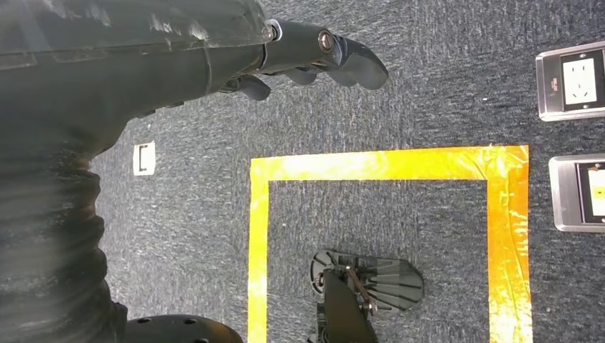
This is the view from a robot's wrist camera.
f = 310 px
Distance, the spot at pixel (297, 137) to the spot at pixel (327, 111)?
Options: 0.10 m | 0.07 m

0.10 m

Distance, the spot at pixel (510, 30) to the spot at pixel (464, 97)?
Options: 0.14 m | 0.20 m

0.14 m

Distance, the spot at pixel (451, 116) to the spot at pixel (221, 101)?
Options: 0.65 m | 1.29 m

0.65 m

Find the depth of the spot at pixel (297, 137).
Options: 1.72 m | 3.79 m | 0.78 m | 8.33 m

0.78 m

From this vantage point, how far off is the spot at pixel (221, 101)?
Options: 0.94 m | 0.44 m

0.94 m

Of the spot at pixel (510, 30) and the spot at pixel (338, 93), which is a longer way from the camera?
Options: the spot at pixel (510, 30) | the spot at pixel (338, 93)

the spot at pixel (338, 93)

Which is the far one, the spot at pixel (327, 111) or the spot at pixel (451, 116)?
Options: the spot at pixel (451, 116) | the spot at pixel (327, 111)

the spot at pixel (327, 111)

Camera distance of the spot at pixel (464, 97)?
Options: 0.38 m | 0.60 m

0.60 m

